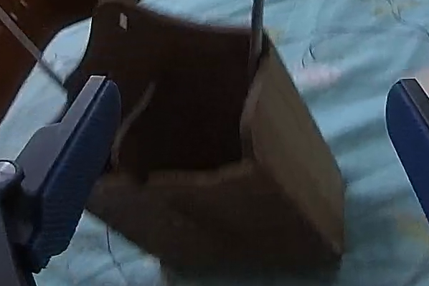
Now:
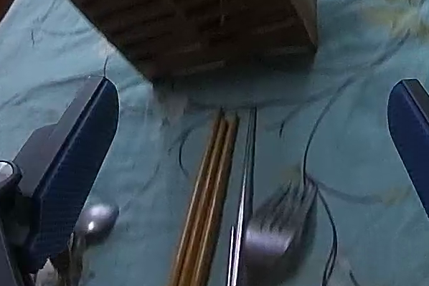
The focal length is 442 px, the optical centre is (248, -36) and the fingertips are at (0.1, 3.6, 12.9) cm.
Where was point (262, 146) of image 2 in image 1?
out of view
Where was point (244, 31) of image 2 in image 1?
[261, 233]
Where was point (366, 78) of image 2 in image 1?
out of view
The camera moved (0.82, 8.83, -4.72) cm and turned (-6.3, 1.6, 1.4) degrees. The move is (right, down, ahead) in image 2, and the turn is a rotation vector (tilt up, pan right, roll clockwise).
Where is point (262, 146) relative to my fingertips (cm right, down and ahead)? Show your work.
Match in image 1: out of view, so can't triangulate
Depth ≈ 23.4 cm
Right of the camera ≈ 0.8 cm
Down from the camera ≈ 10.3 cm
Offset = (right, down, depth) − fingertips = (0.8, 10.3, 23.4) − (0.1, 3.6, 12.9) = (0.7, 6.7, 10.5) cm
Is that point where the fingertips would close? no
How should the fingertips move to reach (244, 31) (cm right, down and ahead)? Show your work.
Match in image 1: (261, 233)
Lens distortion: too large to triangulate
Depth ≈ 27.2 cm
Right of the camera = (x − centre x) × depth ÷ focal length = (244 − 248) × 27.2 ÷ 442 = -0.2 cm
Down from the camera = (y − centre y) × depth ÷ focal length = (31 − (-36)) × 27.2 ÷ 442 = 4.1 cm
Offset = (right, down, depth) − fingertips = (-0.2, 4.1, 27.2) − (0.1, 3.6, 12.9) = (-0.3, 0.5, 14.3) cm
Is that point where the fingertips would close? no
